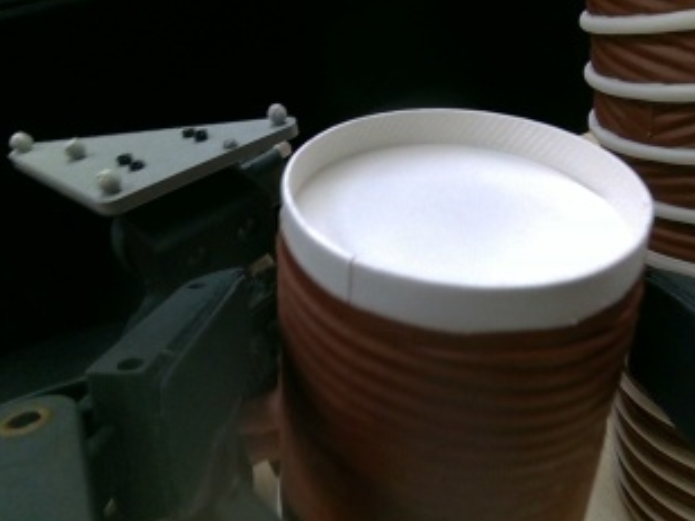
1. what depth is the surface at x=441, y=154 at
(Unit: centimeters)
About 8.9 centimeters from the camera.
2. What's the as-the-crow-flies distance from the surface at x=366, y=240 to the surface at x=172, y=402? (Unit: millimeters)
35 millimeters
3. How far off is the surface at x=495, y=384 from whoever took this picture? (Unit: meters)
I'd say 0.077 meters.
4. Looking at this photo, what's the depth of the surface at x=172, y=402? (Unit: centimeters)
Close to 6.7 centimeters.
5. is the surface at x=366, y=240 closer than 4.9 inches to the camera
Yes.
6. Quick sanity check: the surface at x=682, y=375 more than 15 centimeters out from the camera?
No.
